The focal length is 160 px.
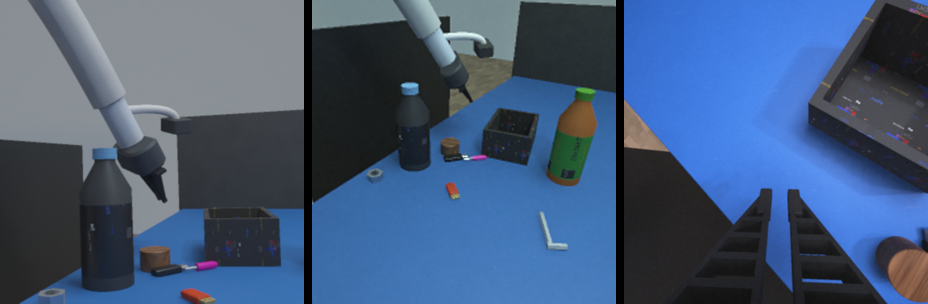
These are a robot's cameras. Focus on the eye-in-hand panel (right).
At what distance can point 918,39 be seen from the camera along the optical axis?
133 mm

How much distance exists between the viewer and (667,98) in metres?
0.234

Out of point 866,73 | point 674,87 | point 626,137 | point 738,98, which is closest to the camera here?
point 866,73

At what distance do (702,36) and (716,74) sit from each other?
0.063 m

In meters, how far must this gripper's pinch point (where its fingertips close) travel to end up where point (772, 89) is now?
0.141

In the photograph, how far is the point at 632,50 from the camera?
254 millimetres

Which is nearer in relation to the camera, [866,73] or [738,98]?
[866,73]

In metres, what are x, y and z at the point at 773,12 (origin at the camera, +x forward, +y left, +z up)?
(0.212, 0.002, 0.181)

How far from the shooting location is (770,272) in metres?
0.716

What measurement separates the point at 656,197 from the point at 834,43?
2.314ft

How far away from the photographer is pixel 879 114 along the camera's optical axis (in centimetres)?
17.4

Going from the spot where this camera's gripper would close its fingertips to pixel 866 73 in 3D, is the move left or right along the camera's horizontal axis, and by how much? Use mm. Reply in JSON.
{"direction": "right", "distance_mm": 97}

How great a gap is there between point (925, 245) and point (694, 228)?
663 mm

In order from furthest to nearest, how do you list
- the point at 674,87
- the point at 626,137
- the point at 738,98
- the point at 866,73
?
the point at 626,137, the point at 674,87, the point at 738,98, the point at 866,73

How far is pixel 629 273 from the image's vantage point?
1.226ft

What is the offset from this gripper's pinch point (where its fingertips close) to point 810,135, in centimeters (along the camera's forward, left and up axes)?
(8.0, -3.7, 4.7)

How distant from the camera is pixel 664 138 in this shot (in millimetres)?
229

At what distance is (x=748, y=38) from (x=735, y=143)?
0.140m

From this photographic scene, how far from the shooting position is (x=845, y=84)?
184 millimetres

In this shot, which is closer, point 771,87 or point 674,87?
point 771,87

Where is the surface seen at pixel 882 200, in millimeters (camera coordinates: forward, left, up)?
(170, -110, -50)

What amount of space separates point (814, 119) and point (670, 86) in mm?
211

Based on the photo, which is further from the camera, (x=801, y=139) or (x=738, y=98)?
(x=738, y=98)

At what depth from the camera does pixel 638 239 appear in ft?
1.452

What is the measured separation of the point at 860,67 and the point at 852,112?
52 mm

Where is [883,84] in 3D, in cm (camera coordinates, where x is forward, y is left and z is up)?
(17.6, -11.6, 7.2)
